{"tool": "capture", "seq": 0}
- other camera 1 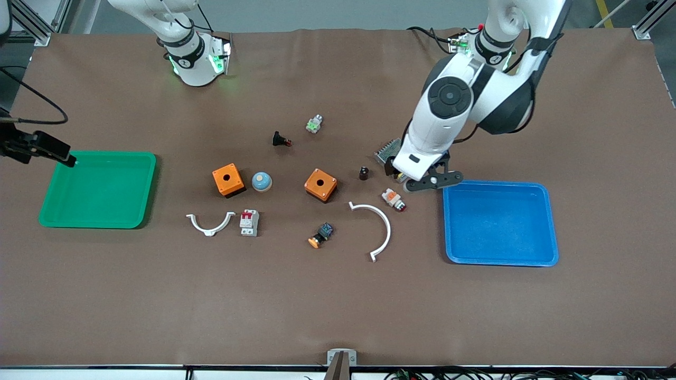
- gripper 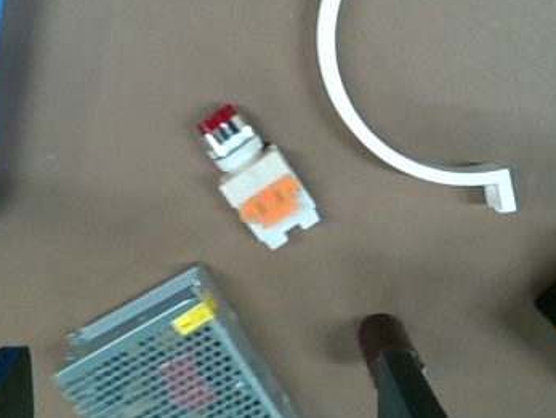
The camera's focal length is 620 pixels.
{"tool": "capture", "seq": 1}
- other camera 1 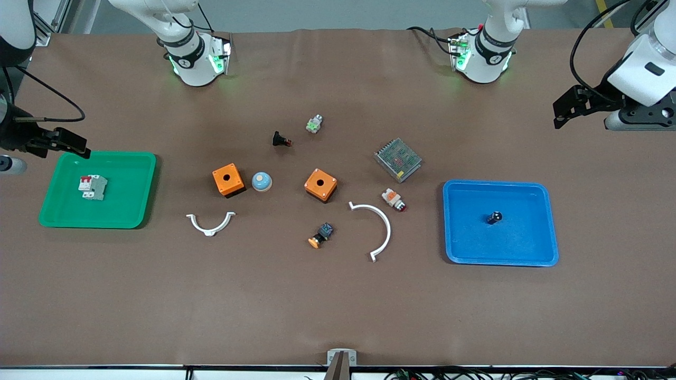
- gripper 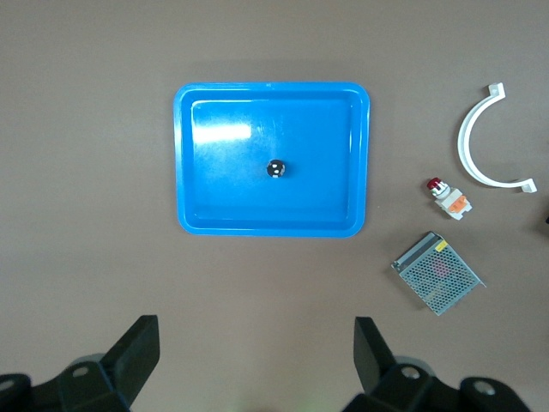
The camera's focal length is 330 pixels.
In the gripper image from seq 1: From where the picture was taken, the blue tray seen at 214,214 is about 62.2 cm away.
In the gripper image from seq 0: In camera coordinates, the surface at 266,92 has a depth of 35.0 cm.
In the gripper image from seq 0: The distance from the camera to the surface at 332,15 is 31.7 cm.
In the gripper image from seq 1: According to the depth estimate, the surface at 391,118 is 58.2 cm from the camera.
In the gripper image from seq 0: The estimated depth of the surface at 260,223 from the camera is 34.3 cm.
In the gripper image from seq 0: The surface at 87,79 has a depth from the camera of 34.4 cm.
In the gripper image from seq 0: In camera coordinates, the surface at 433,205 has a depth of 37.3 cm.
